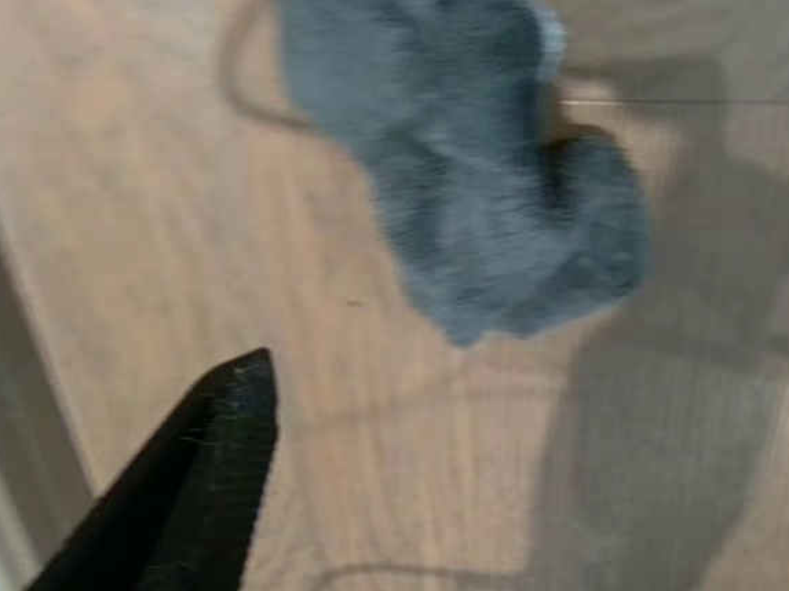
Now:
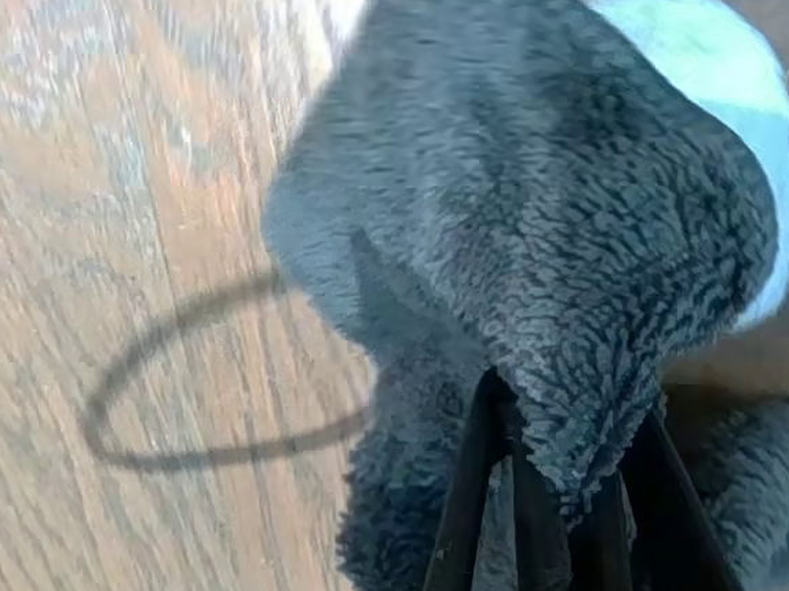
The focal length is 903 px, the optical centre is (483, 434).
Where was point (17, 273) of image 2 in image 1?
[112, 51]
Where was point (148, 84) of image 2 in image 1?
out of view
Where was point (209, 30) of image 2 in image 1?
out of view
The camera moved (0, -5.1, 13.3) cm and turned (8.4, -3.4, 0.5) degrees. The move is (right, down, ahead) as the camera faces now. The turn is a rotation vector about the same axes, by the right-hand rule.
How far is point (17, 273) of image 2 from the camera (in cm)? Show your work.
Same point in image 1: (112, 51)
Lens distortion: small
With the camera's turn undone = (112, 51) rotated by (-8.4, 3.4, -0.5) degrees = (187, 208)
Disparity in x = 187 - 17 = 170 px
Pixels from centre = 187 - 483 = -296 px
Depth = (focal length * move right - pixels from centre * move ahead) / disparity = (903 * 0 - (-296) * 13.3) / 170 = (0 - (-3936.8)) / 170 = 3936.8 / 170 = 23.2 cm
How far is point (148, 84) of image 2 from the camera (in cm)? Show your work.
Same point in image 1: out of view, so can't triangulate
Depth by eye: about 20.4 cm
